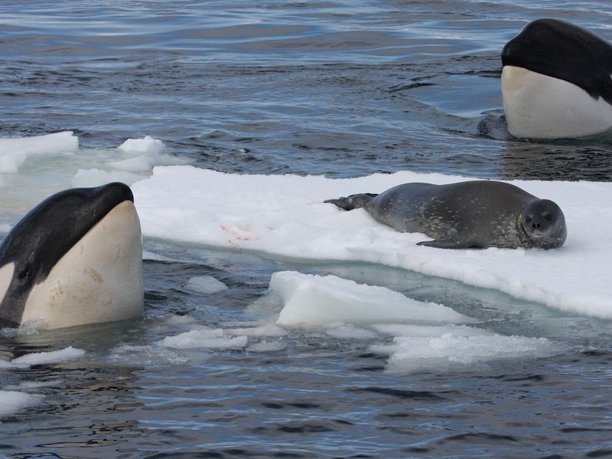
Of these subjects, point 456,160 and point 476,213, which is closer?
point 476,213

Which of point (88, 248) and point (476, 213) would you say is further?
point (476, 213)

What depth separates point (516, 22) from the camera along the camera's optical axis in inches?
1545

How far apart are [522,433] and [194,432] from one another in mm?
1388

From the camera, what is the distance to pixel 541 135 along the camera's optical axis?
80.8 ft

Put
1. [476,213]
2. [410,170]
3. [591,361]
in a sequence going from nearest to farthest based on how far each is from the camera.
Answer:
1. [591,361]
2. [476,213]
3. [410,170]

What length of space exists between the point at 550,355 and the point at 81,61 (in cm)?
2199

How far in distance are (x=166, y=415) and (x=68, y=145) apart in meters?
12.3

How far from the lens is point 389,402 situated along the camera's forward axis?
11.3 m

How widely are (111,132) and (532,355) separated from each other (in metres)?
13.2

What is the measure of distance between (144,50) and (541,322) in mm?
22162

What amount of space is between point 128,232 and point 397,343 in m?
1.62

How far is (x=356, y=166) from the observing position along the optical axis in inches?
882

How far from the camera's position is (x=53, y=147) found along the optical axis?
2313 centimetres

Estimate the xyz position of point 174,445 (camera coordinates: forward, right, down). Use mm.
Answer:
(10460, -542, 895)

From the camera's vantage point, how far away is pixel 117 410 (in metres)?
11.2

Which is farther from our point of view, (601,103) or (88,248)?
(601,103)

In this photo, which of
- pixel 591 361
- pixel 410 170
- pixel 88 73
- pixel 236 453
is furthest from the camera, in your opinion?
pixel 88 73

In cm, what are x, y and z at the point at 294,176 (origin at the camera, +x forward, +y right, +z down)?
(2107, -10, -44)

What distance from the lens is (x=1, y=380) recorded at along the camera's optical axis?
39.2 feet

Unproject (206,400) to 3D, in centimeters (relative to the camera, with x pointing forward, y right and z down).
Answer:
(1143, -45, 78)

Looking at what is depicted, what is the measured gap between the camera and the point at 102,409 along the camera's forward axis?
1123cm

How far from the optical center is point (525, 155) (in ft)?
76.5
